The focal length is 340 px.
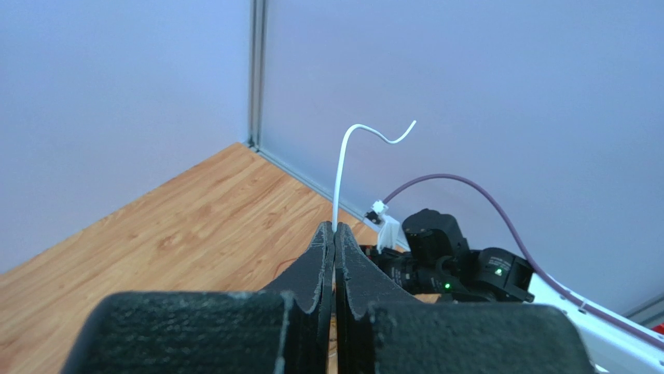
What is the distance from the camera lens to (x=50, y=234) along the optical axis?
0.662 meters

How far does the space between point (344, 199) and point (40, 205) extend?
26.70 inches

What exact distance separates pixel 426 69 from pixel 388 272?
402 mm

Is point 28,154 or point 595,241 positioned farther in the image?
point 595,241

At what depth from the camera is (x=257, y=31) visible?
2.683 feet

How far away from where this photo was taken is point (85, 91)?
1.888 ft

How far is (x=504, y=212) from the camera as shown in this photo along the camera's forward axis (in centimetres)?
71.6

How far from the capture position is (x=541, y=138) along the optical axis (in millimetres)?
601

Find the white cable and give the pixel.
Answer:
(340, 168)

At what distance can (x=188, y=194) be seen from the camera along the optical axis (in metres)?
0.843

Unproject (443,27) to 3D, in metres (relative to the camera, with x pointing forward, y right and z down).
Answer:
(0.597, 0.191, -0.289)

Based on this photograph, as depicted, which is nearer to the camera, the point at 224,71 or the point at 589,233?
the point at 589,233

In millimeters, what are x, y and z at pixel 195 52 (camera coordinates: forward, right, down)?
(720, -304, -295)

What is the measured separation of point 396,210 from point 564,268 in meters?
0.392

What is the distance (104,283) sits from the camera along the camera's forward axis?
649 mm

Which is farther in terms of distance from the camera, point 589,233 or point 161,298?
point 589,233

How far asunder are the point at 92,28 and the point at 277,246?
530mm

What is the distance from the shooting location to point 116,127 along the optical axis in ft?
2.166
